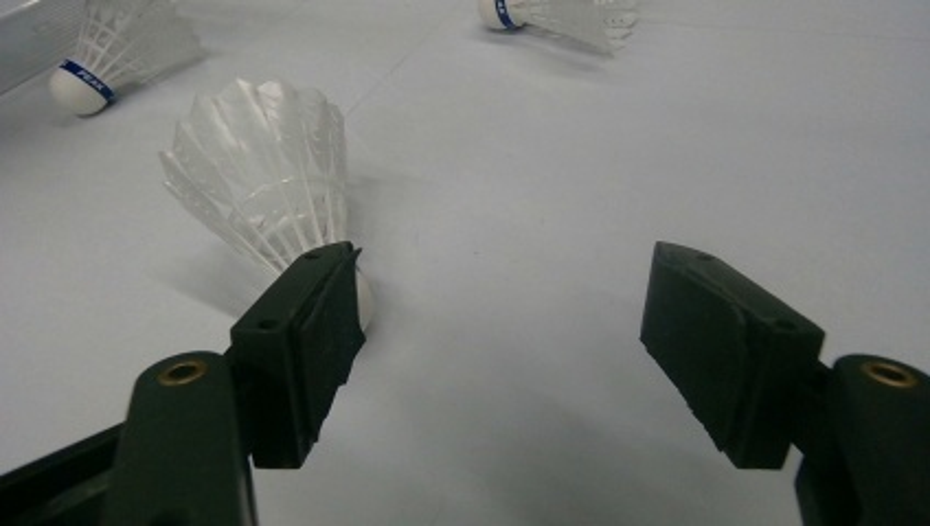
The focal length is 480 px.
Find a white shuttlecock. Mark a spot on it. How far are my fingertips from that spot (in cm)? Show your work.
Where the fingertips would meet: pixel (502, 290), depth ≈ 11.2 cm
White shuttlecock: pixel (253, 161), depth ≈ 14.2 cm
Ahead = object depth − fingertip depth = 14.2 − 11.2 = 3.0 cm
Right of the fingertips ≈ -7.2 cm
Down from the fingertips ≈ -3.7 cm
Total distance = √(ahead² + right² + down²) = √(3.0² + (-7.2)² + (-3.7)²) = 8.6 cm
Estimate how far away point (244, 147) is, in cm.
14.1
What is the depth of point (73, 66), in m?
0.254
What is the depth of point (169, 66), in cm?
29.2
